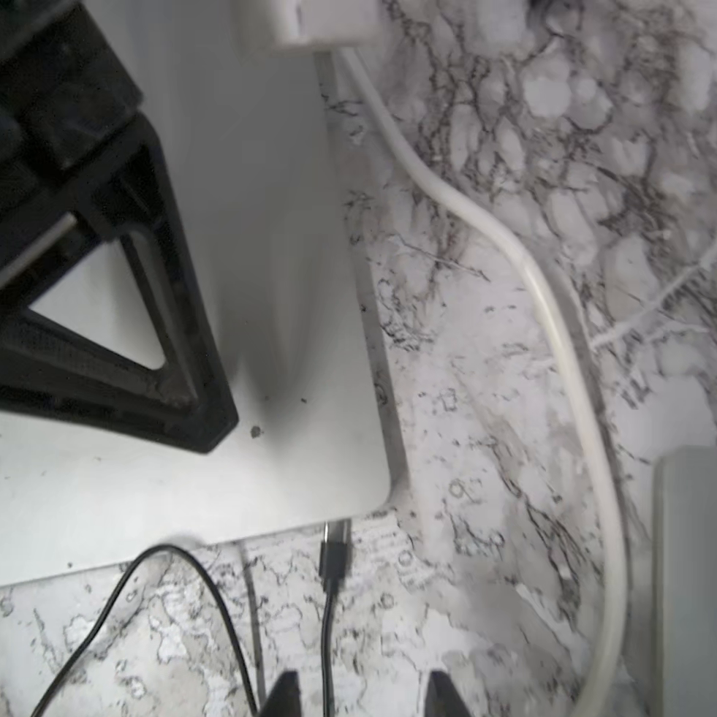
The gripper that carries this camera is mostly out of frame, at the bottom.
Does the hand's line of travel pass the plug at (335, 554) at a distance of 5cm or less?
yes
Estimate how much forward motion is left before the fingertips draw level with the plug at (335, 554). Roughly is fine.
around 3in
